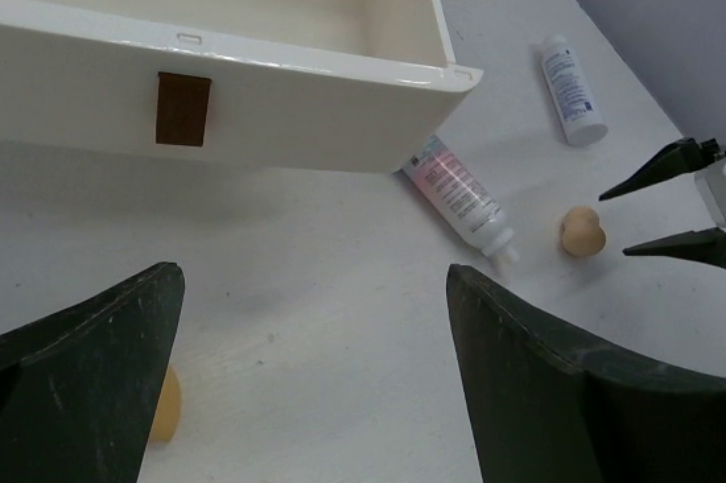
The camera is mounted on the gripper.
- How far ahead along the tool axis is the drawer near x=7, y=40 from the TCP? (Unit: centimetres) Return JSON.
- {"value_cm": 8.0}
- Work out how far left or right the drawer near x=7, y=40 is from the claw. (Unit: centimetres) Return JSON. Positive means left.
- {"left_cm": 10.9}
